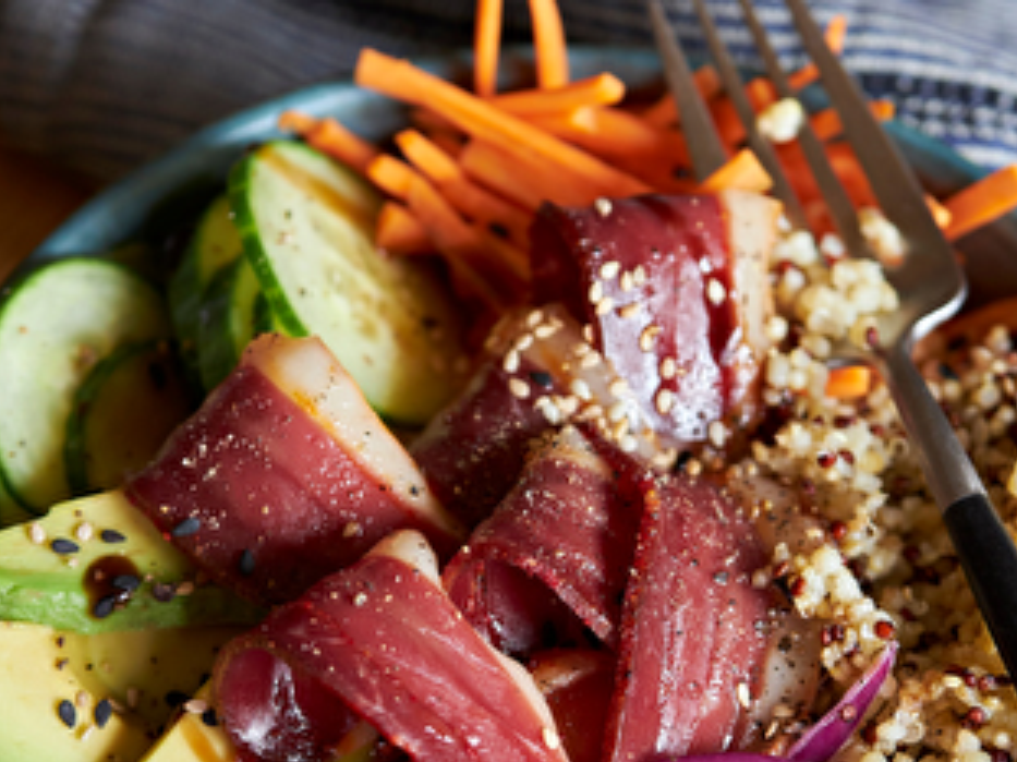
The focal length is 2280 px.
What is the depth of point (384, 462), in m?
0.307
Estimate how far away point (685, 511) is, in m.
0.304
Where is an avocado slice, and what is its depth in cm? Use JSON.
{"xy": [11, 698], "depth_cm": 29.0}
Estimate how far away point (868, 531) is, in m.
0.311
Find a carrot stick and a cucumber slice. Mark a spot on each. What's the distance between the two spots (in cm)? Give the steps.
Carrot stick: at (492, 122), depth ≈ 35.1 cm
Cucumber slice: at (344, 279), depth ≈ 34.9 cm
Difference in the image plane ≈ 3.3 cm
Depth difference = 35.1 - 34.9 = 0.2 cm
Total distance = √(difference in the image plane² + depth difference²) = √(3.3² + 0.2²) = 3.3 cm
